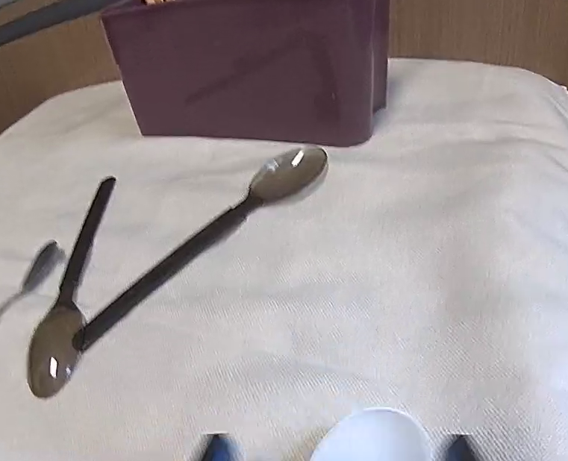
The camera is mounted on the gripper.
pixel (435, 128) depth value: 283 mm
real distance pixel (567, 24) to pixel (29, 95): 613 mm
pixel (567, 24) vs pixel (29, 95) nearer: Pixel (567, 24)
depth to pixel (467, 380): 139 mm
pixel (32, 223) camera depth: 278 mm
